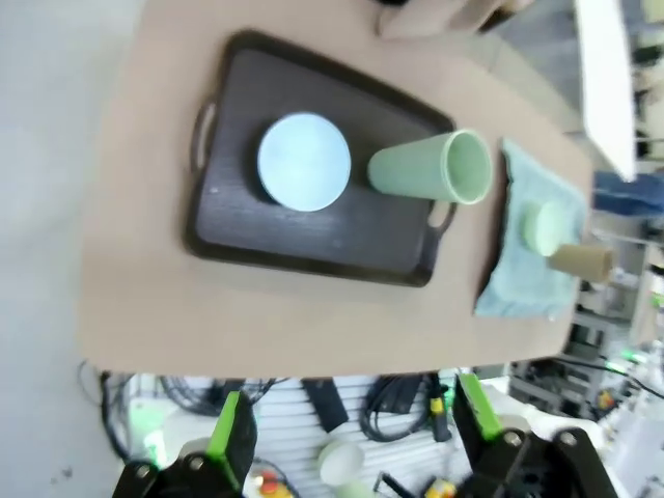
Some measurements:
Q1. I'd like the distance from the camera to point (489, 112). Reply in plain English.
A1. Around 67.0 cm.

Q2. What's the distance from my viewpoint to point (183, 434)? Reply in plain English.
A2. Its depth is about 52.4 cm.

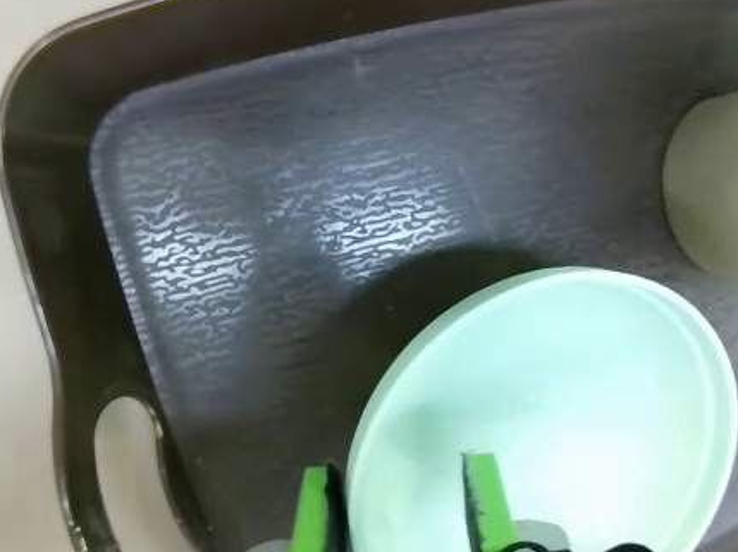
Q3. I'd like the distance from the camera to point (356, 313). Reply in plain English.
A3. Around 18.4 cm.

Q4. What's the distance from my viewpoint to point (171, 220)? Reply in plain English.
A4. Its depth is about 16.6 cm.

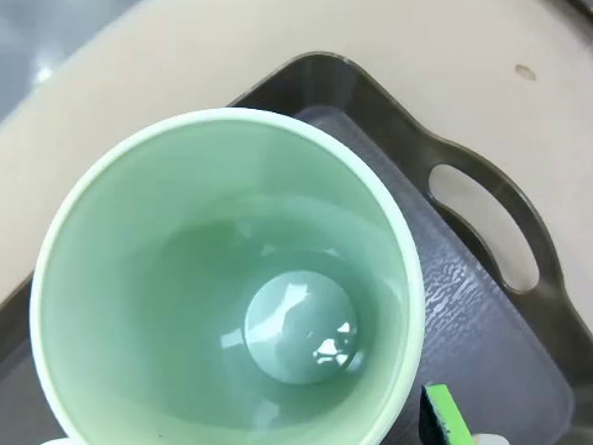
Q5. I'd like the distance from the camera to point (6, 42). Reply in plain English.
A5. Around 130.8 cm.

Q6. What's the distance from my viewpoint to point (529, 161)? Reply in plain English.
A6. Its depth is about 26.2 cm.

